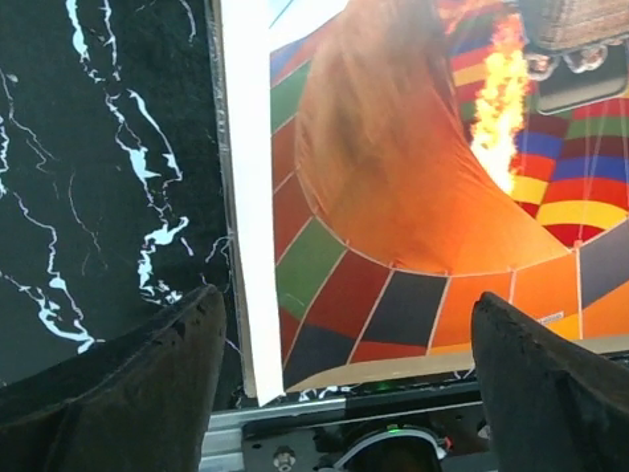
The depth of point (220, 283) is 0.291 m.
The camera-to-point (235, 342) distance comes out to 0.322 m.
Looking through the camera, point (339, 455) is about 0.404 m away.
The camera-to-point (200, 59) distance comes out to 0.216 m.
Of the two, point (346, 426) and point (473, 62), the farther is point (346, 426).
